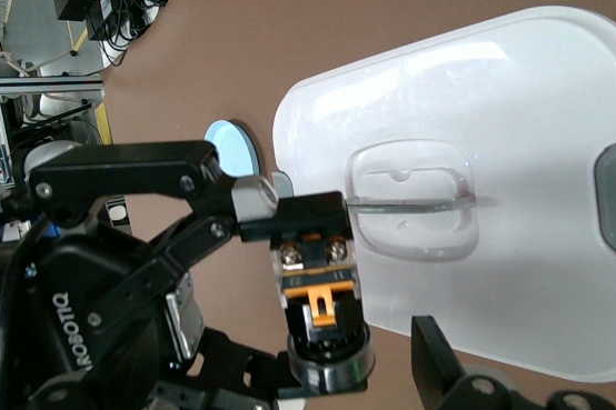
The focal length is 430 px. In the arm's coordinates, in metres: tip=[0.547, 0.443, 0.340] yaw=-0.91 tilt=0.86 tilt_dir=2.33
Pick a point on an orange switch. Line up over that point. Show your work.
Orange switch: pixel (321, 291)
Going straight down, the gripper lands at: (287, 323)
Offset right in the picture ≈ 0.016 m
Offset up in the picture ≈ 0.017 m
Picture right, in the arm's axes = (cos(yaw), sin(yaw)) = (cos(-0.91), sin(-0.91)) = (0.614, -0.790)
Picture up, in the arm's axes = (-sin(yaw), cos(yaw)) = (0.790, 0.614)
Move = offset right · picture right + offset up · picture up = 0.016 · (0.614, -0.790) + 0.017 · (0.790, 0.614) = (0.023, -0.002) m
New position = tip + move = (0.547, 0.443) + (0.023, -0.002) = (0.570, 0.441) m
Length of the move = √(0.023² + (-0.002)²) = 0.023 m
Lined up before moving (within 0.02 m)? 0.023 ≥ 0.02, so no
